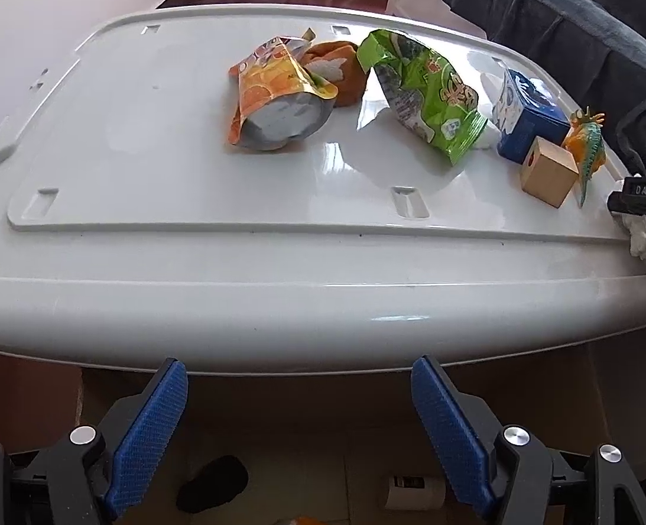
the spot at [10, 249] range from camera	15 cm
the spot at [363, 490] depth value	40 cm
point-to-point distance the spot at [10, 249]–the spot at [400, 450]	48 cm
the spot at [454, 422]-to-spot at [586, 236] depth gap	14 cm
the spot at [385, 241] distance from viewpoint	19 cm
distance the spot at [454, 422] to the spot at [363, 490]	40 cm
Euclidean the spot at [385, 241]–the spot at [586, 236]	17 cm
camera range to the spot at [191, 96]	25 cm
